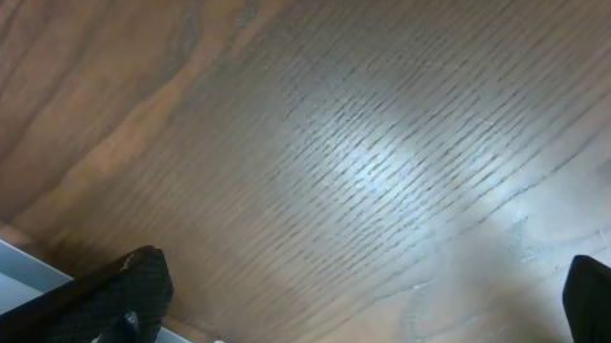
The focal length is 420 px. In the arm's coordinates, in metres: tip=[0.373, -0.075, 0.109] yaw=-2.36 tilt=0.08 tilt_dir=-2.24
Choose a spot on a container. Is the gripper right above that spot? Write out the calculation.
Container: at (8, 264)
Where the gripper would land: (342, 107)
Error right in the picture ≈ -0.191 m
Error up in the picture ≈ -0.091 m
Picture right, in the arm's axes = (cos(yaw), sin(yaw)) = (cos(-2.36), sin(-2.36)) = (-0.710, -0.704)
Picture up, in the arm's axes = (-sin(yaw), cos(yaw)) = (0.704, -0.710)
Move = error right × picture right + error up × picture up = -0.191 × (-0.710, -0.704) + (-0.091) × (0.704, -0.710) = (0.072, 0.199) m
Goal = tip + move = (0.373, -0.075) + (0.072, 0.199) = (0.445, 0.124) m
Distance to move = √(0.072² + 0.199²) = 0.212 m
Lined up (within 0.02 m)? 0.212 ≥ 0.02, so no
